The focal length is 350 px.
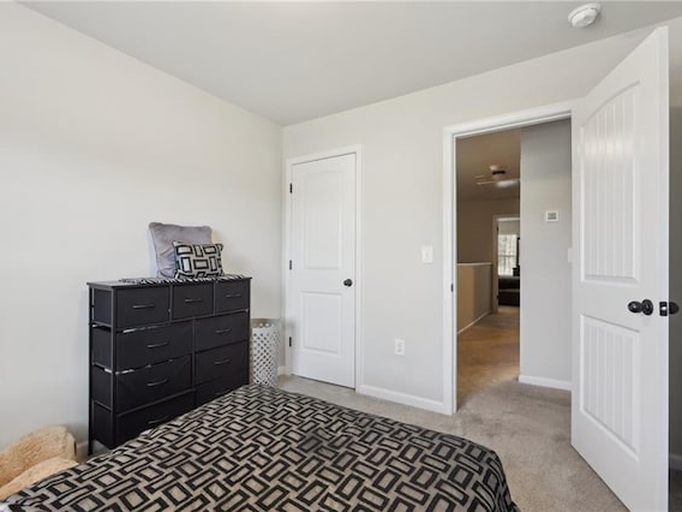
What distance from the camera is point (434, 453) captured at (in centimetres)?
105

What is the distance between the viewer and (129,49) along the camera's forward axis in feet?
7.07

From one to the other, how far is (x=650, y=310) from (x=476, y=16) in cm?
169

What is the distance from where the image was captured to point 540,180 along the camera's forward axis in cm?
338

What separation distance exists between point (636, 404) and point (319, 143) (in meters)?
2.89

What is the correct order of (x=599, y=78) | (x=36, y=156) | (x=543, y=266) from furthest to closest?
1. (x=543, y=266)
2. (x=599, y=78)
3. (x=36, y=156)

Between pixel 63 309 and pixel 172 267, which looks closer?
pixel 63 309

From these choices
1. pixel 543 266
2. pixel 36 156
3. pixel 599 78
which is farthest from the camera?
pixel 543 266

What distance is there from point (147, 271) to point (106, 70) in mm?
1292

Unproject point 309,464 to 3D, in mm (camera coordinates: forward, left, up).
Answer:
(979, 92, -592)

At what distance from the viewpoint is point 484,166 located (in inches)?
221

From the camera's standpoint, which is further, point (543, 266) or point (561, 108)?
point (543, 266)

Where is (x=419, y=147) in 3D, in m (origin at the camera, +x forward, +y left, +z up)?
(2.81, -0.63, 0.88)

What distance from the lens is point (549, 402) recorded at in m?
2.87

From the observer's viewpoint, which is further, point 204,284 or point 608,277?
point 204,284

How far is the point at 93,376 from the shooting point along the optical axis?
1943 millimetres

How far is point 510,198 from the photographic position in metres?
8.82

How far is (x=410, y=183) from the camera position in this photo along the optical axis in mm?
2858

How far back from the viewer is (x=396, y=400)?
2.87 m

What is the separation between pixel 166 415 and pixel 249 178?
203cm

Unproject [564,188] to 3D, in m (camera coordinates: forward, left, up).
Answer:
(3.26, -2.05, 0.63)

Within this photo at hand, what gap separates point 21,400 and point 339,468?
1.87 meters

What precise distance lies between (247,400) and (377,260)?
1.84 m
